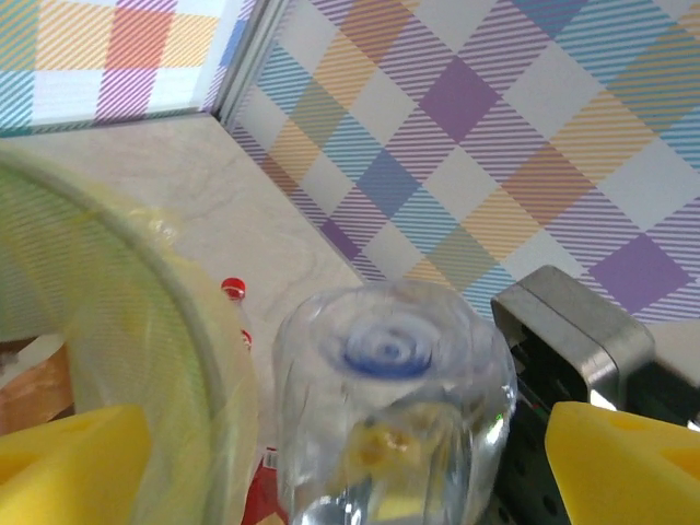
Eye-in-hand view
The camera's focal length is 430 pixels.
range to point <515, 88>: 57.9 centimeters
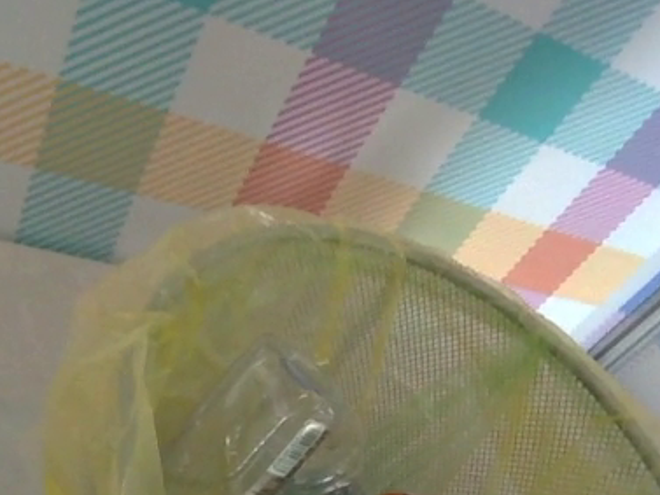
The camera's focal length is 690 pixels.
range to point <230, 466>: 30.9 centimeters
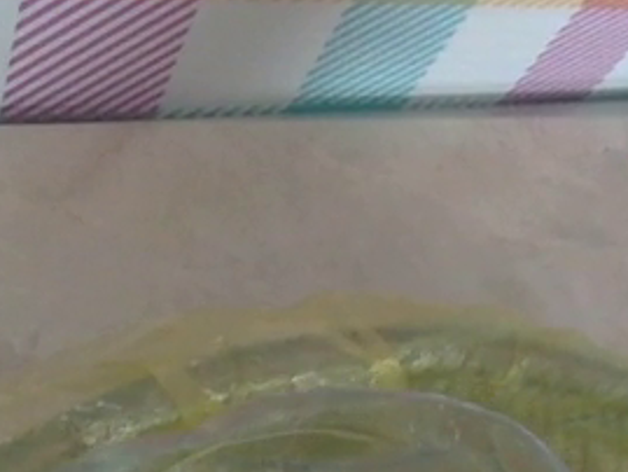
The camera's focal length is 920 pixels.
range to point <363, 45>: 54.9 centimeters
